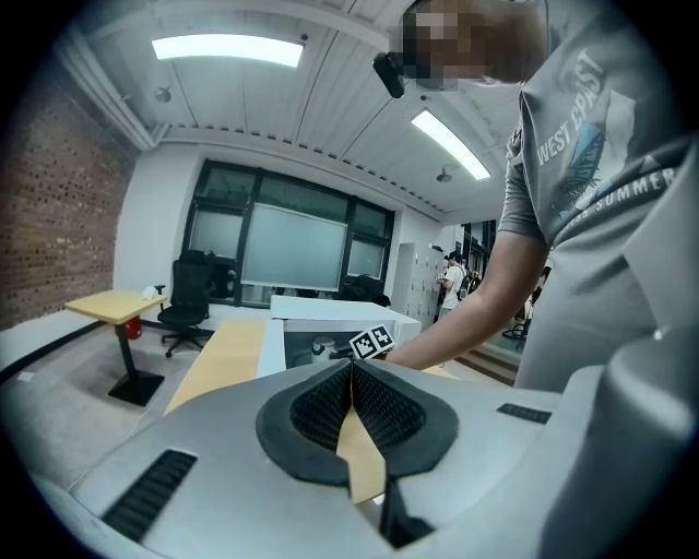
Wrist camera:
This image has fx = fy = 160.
Say which is more distant from the camera: the surface at (240, 245) or the surface at (451, 236).
surface at (451, 236)
Is the surface at (303, 252) at less than 450cm from the camera?
Yes
If you measured from the camera, would the surface at (469, 252) or the surface at (429, 176) be closer?
surface at (429, 176)
I need the actual distance from the surface at (303, 252) to the surface at (429, 176), not the on-screen one. Answer in cm. Digits only.
251
At what distance from the camera does the surface at (227, 210) appear? Answer in cm. Digits only.
213
